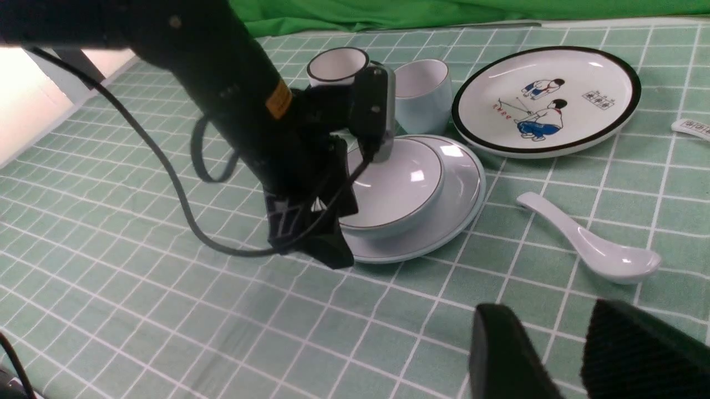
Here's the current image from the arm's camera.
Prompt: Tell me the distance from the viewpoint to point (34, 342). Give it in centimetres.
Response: Maybe 55.3 cm.

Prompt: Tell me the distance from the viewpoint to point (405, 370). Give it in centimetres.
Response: Maybe 40.0 cm.

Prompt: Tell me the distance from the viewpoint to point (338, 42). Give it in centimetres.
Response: Maybe 83.1 cm.

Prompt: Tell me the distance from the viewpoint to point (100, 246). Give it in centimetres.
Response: Maybe 63.8 cm.

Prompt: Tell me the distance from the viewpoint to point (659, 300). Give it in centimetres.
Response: Maybe 37.9 cm.

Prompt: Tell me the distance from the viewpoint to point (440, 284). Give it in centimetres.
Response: Maybe 44.6 cm.

